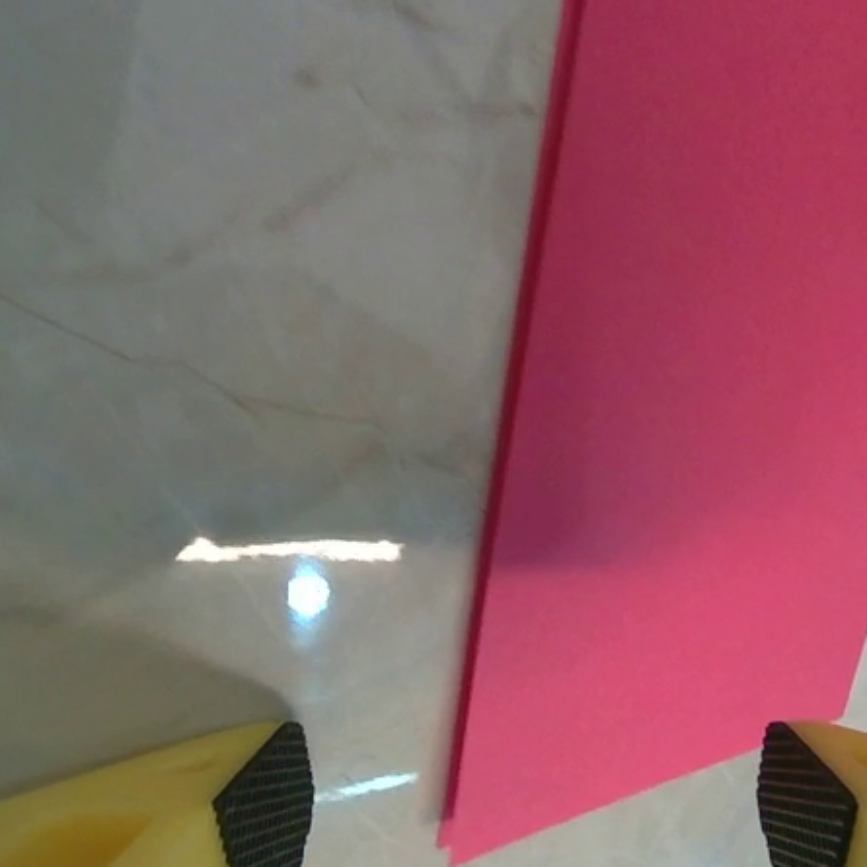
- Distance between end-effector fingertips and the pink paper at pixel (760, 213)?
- 7.6 cm.
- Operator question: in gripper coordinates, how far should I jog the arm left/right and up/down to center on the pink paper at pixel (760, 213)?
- 3.1 cm to the right, 5.9 cm up.
